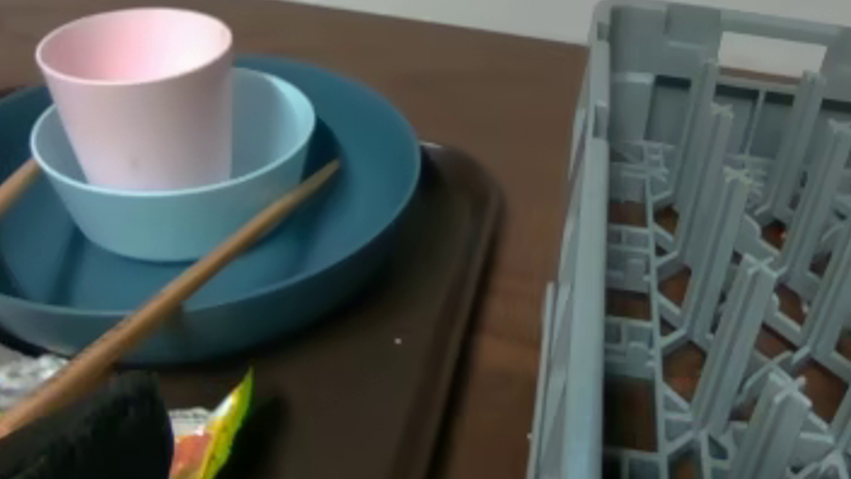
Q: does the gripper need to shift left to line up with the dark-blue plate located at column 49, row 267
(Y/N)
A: Y
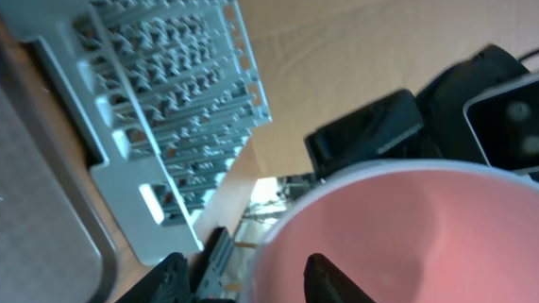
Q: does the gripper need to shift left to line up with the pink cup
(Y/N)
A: N
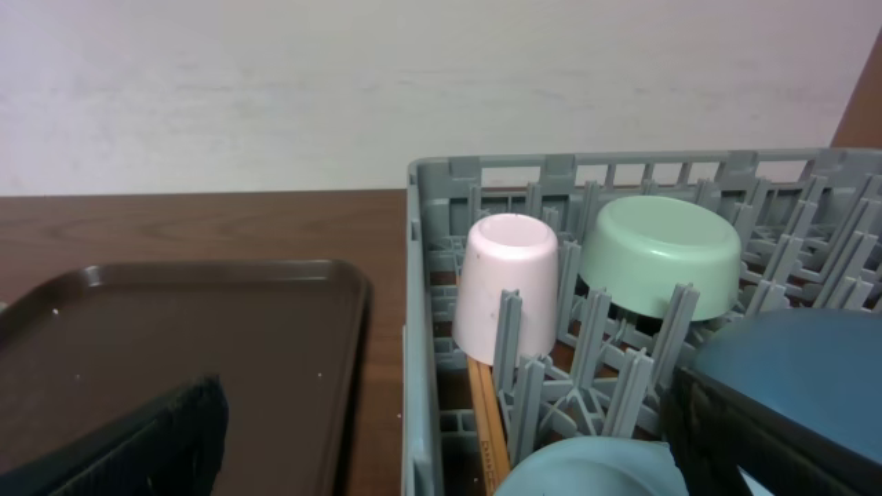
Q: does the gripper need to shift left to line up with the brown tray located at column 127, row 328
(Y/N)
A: Y
